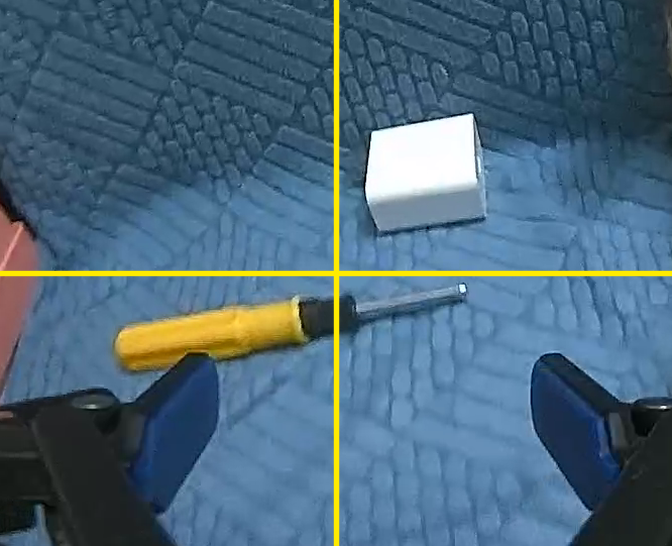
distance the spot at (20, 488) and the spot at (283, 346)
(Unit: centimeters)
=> 24.8 cm.
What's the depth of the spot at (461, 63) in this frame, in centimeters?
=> 33.8 cm.
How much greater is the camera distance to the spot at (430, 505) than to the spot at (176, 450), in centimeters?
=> 14.9 cm.
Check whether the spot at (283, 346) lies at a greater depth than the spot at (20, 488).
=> Yep.
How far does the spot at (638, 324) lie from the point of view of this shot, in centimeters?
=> 28.0 cm.
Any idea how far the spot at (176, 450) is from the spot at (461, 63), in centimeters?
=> 27.3 cm.
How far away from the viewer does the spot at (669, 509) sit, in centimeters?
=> 6.9 cm.
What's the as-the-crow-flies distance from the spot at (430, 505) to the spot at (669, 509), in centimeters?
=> 20.0 cm.
